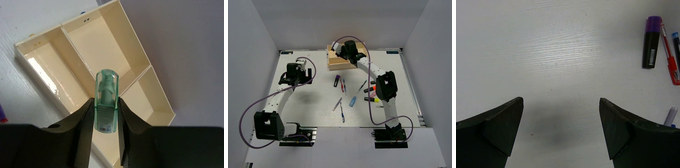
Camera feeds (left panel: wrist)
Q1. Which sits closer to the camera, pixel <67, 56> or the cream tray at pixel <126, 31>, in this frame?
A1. Pixel <67, 56> sits closer.

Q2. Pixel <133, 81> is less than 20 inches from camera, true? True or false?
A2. True

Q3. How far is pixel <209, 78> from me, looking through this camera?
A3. It's about 11.1 inches away.

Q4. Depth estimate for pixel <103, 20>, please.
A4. Its depth is about 13.6 inches.

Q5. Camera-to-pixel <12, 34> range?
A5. Its depth is about 9.4 inches.

